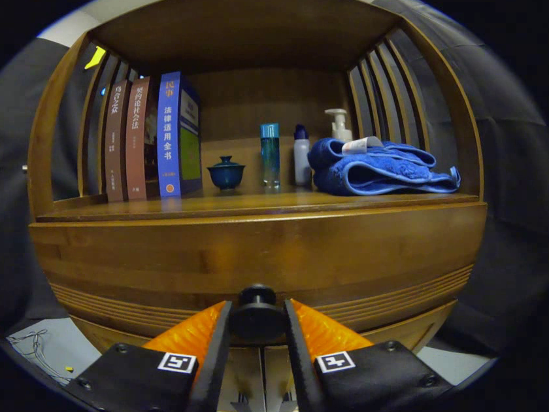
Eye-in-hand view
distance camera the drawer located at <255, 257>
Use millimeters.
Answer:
139
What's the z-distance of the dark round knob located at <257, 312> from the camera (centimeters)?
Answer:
11.3
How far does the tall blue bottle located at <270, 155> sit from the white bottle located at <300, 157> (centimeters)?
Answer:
5.9
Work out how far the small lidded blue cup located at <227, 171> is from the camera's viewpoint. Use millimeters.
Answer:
373
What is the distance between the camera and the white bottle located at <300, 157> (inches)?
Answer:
15.8
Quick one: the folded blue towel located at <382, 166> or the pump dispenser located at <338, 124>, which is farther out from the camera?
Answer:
pump dispenser
